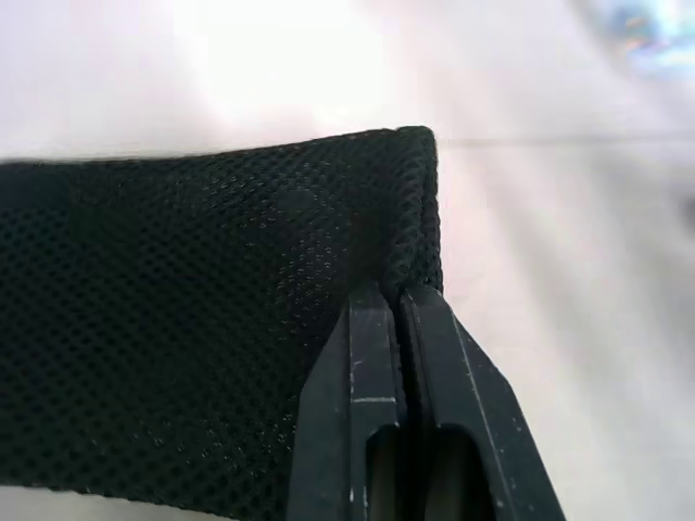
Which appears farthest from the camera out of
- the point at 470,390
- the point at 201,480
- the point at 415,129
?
the point at 415,129

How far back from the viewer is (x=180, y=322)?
0.116 metres

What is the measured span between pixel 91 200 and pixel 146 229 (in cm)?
2.4

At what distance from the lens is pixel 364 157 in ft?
0.437

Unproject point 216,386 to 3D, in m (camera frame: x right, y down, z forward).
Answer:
(-0.032, 0.031, 0.105)

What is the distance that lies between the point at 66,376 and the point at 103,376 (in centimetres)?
1.1

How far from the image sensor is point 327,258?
0.393ft

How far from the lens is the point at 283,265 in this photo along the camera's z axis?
0.401ft

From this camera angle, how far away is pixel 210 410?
10.2 centimetres

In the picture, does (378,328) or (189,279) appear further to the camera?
(189,279)

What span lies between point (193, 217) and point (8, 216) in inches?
2.43

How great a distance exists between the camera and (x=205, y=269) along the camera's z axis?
125 mm

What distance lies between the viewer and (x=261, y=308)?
0.116 meters

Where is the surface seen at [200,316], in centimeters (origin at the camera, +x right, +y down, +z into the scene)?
(-4.0, 1.5, 11.6)

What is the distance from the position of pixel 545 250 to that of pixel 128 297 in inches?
7.07

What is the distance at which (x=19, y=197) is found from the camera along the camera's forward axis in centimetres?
14.0

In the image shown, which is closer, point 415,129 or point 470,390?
point 470,390

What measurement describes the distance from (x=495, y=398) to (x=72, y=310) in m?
0.119

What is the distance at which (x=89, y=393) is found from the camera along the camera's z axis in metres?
0.108

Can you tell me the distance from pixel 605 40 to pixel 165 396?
1.379 ft

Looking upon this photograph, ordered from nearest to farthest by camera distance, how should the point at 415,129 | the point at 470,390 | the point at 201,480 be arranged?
the point at 470,390 < the point at 201,480 < the point at 415,129

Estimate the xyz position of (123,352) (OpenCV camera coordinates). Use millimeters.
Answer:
(-60, 25, 113)

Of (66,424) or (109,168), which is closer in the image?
(66,424)
